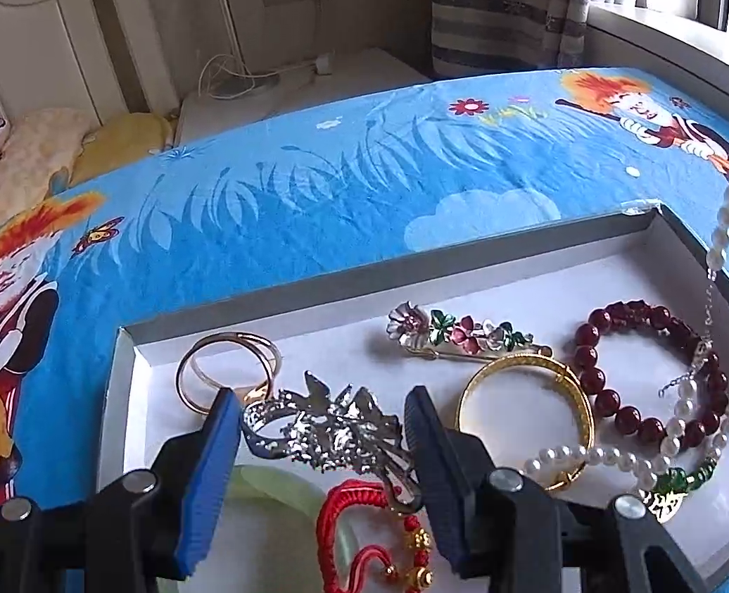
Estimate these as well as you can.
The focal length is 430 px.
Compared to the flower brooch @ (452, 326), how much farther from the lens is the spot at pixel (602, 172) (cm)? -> 9.4 centimetres
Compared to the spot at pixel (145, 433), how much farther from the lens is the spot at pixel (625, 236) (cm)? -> 4.4 centimetres
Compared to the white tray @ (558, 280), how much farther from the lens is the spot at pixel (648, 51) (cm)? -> 24.5 centimetres
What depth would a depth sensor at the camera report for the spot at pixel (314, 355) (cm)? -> 19.3 centimetres
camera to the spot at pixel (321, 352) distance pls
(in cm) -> 19.4 centimetres
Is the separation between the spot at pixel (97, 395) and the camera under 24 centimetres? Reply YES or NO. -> YES
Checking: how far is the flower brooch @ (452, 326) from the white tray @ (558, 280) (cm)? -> 7.1 centimetres
